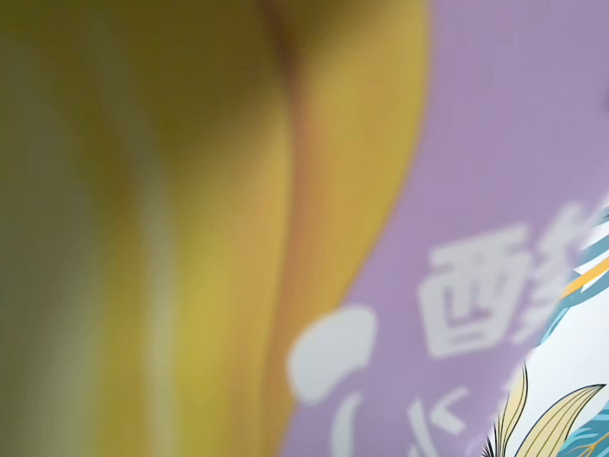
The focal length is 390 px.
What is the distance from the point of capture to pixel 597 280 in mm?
481

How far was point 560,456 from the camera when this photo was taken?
542 mm

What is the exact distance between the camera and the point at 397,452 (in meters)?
0.065

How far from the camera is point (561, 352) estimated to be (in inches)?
20.05

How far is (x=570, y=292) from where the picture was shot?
1.608 feet

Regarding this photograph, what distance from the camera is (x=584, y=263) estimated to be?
480mm
